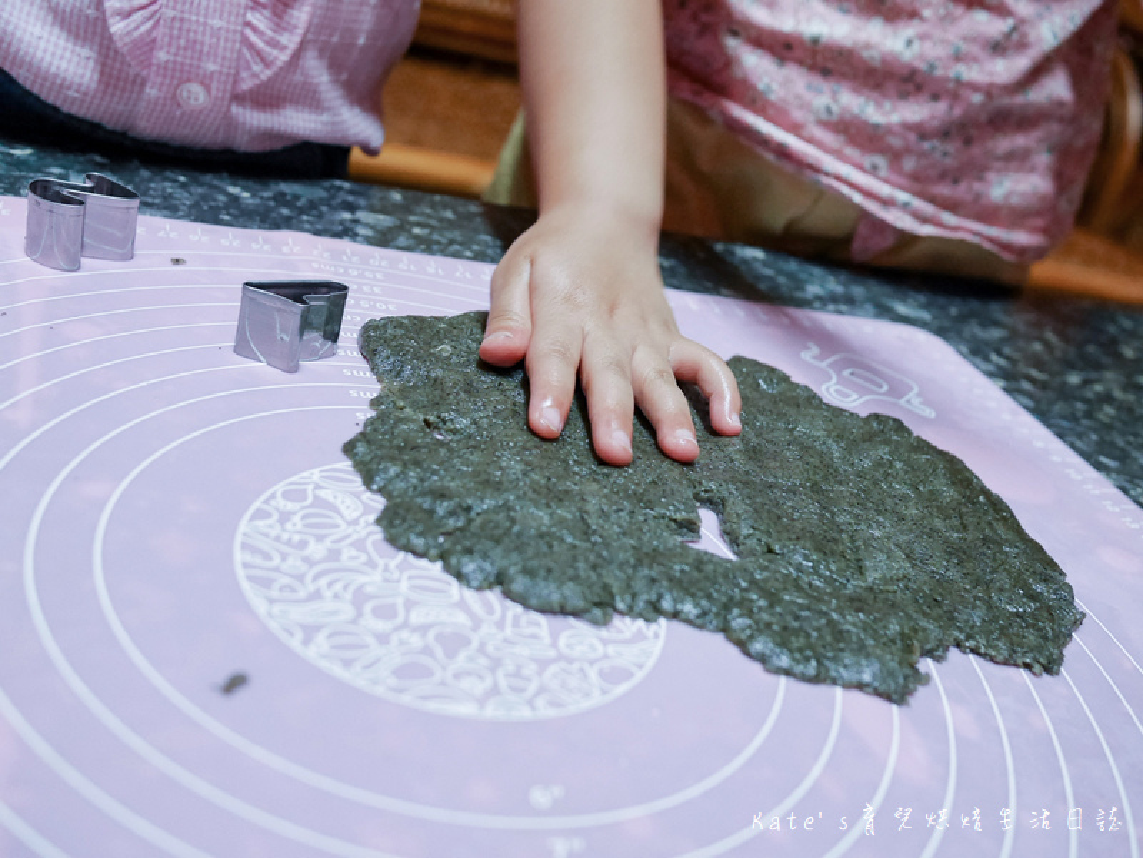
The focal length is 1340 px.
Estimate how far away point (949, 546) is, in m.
0.474
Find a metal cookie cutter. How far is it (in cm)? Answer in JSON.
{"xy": [80, 220], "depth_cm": 49.1}
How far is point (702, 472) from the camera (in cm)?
47.5
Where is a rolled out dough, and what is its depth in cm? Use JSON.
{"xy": [773, 491], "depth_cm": 47.6}
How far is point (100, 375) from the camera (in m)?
0.443
